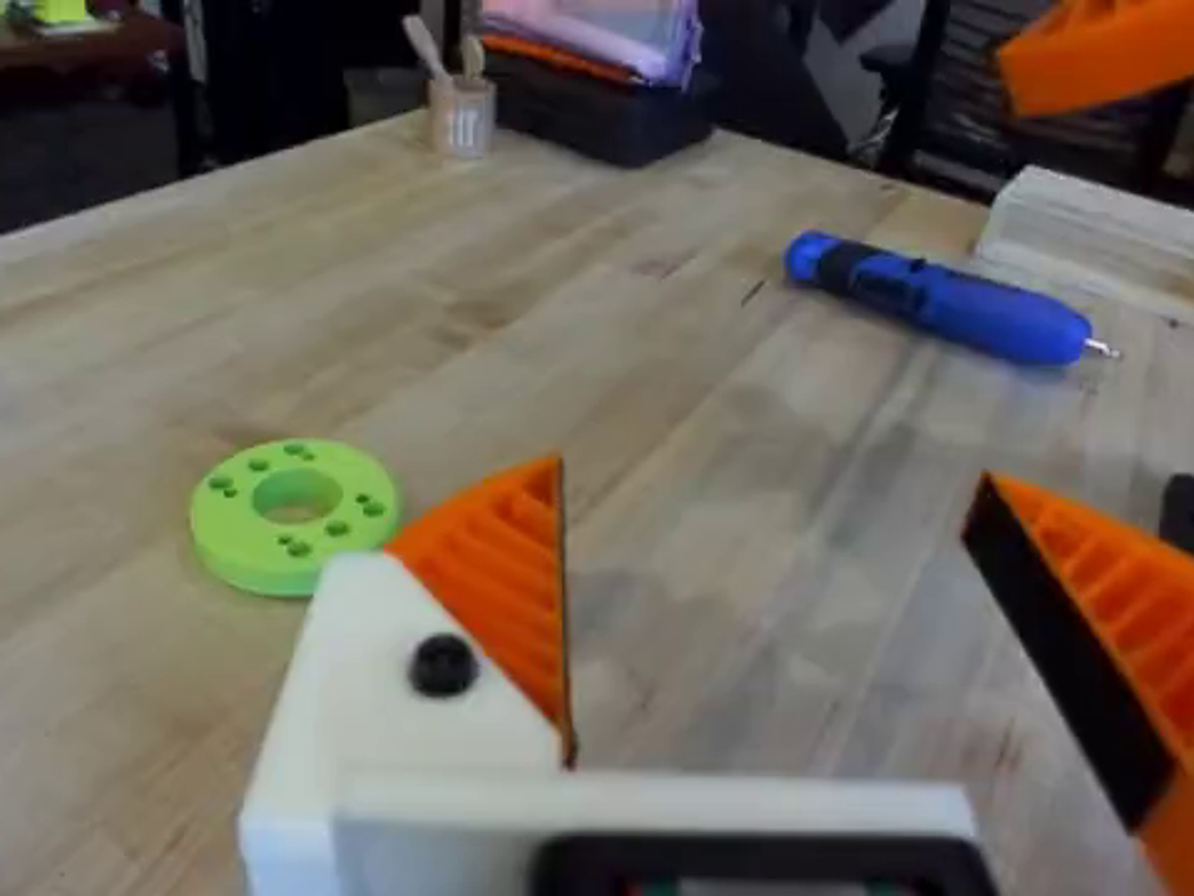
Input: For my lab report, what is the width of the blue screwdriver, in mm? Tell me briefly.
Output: It's about 44 mm across.
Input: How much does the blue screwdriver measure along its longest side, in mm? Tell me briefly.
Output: It measures roughly 244 mm.
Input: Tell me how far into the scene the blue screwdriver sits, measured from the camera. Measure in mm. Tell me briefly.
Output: Somewhere near 602 mm.
